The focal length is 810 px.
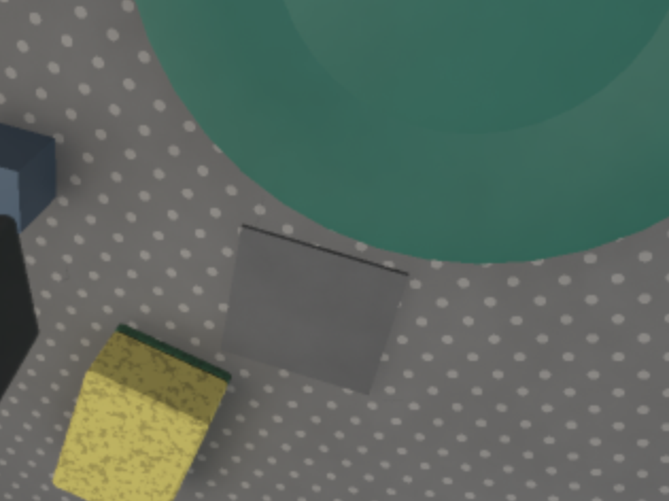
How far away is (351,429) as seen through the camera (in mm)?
442

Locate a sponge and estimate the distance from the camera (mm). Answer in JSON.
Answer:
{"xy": [139, 425], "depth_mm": 415}

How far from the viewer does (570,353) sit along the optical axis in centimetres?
38.2

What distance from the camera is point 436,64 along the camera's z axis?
313mm

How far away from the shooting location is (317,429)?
0.45 meters

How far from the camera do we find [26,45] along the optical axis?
13.80 inches

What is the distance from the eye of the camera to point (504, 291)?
0.37 metres

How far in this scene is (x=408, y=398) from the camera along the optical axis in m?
0.42

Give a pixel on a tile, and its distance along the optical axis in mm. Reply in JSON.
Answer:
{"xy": [311, 308], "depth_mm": 397}

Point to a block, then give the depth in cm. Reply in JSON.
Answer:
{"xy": [3, 173], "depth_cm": 35.0}

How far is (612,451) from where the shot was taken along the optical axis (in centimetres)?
41.1
